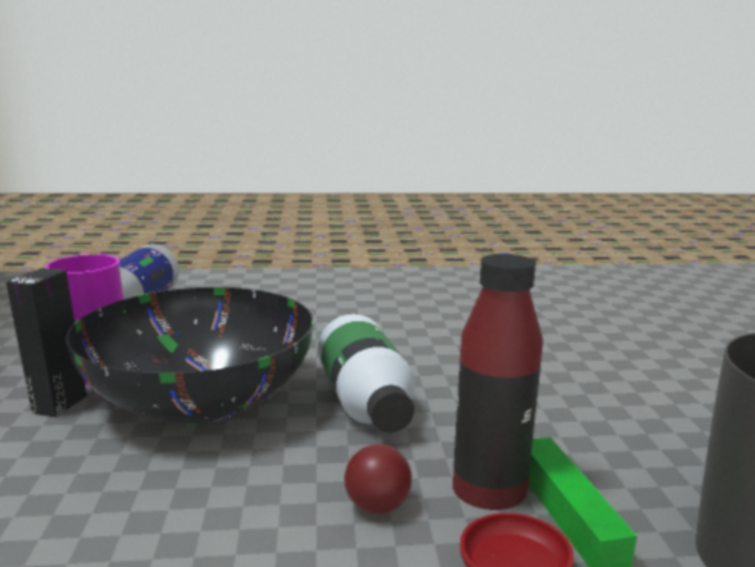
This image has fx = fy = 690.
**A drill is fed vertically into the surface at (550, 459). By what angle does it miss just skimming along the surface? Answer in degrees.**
90 deg

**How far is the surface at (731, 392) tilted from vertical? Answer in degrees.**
1 deg

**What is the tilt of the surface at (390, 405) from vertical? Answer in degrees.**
0 deg

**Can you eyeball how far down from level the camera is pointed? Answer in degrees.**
18 deg

